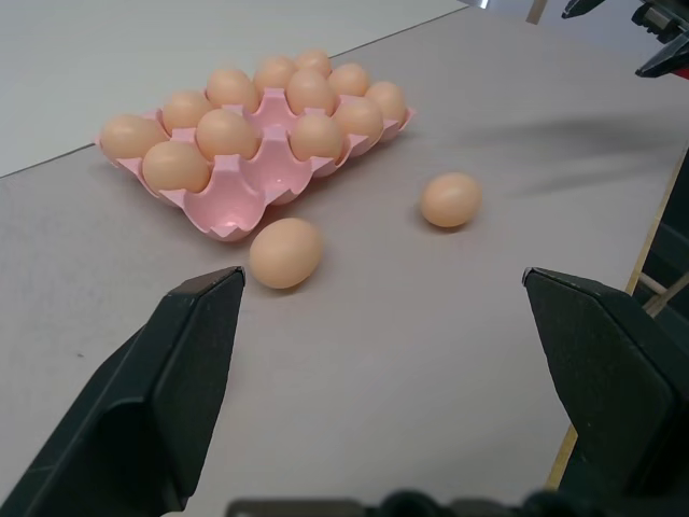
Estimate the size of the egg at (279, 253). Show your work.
True span ≈ 4.1 cm
Edge pixels: (249, 253), (321, 253)
Span in pixels = 321 − 249 = 72 px
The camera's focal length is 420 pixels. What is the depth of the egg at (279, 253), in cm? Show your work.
Distance = focal length × true span / span in pixels = 420 × 4.1 / 72 = 23.9 cm
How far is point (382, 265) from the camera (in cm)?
27.6
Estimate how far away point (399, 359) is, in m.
0.23
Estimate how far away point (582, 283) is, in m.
0.08
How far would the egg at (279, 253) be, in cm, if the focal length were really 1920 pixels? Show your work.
Distance = focal length × true span / span in pixels = 1920 × 4.1 / 72 = 109.3 cm
